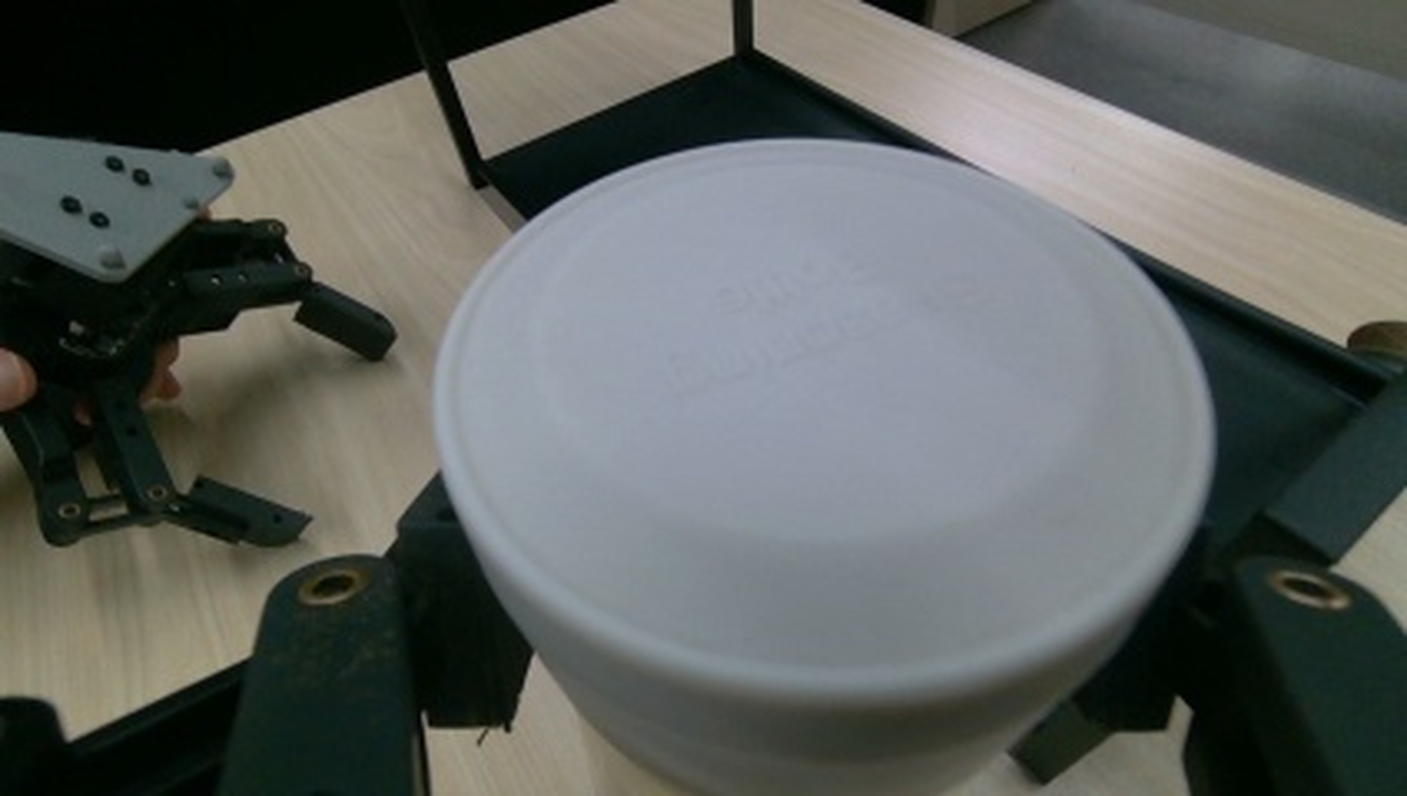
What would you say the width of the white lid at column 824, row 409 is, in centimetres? about 7.4 centimetres
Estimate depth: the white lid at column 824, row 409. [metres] about 0.070 metres
